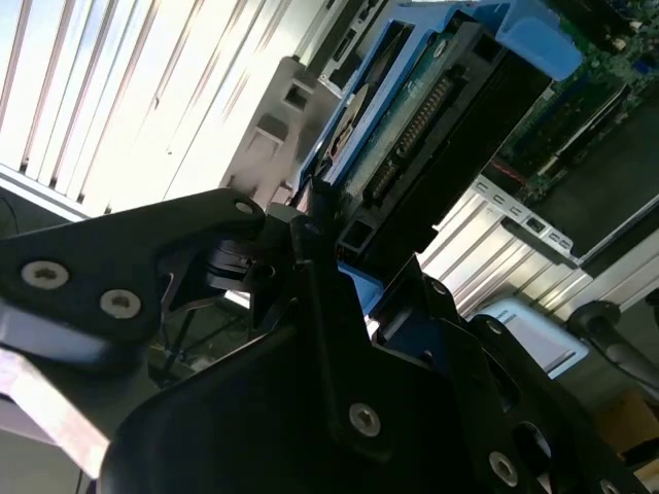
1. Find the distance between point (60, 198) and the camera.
about 57.7 centimeters
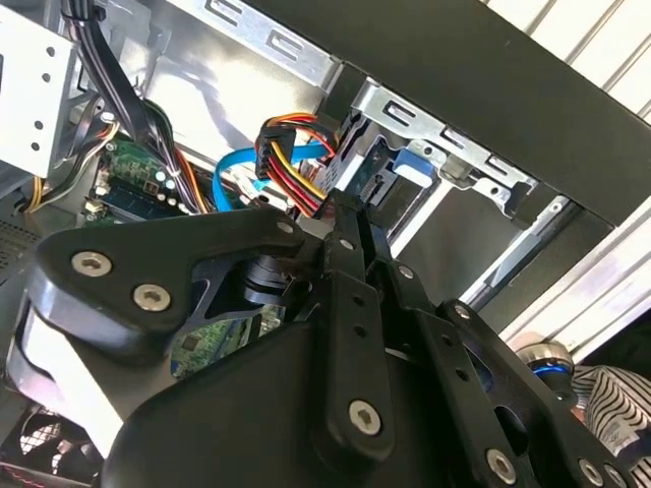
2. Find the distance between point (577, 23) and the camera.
about 28.4 centimeters
